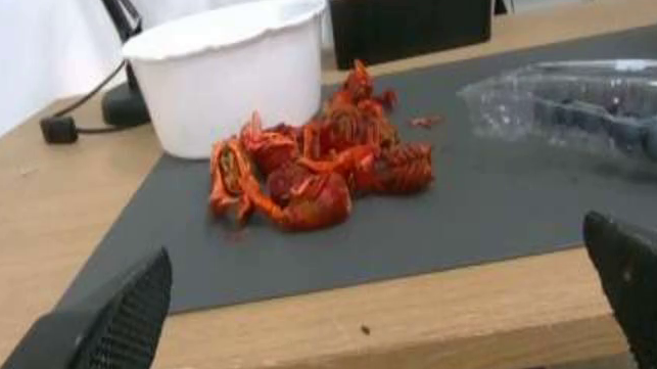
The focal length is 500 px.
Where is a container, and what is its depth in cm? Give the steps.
Pixel: (216, 66)
Endpoints: (147, 104), (320, 42)
Size in pixels = sqrt((320 - 147)**2 + (104 - 42)**2) = 184 px
Actual size ~ 18.6 cm
Distance = focal length * actual size / size in pixels = 500 * 18.6 / 184 = 50.5 cm
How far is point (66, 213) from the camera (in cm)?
47.7
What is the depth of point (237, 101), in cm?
48.7
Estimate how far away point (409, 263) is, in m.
0.312
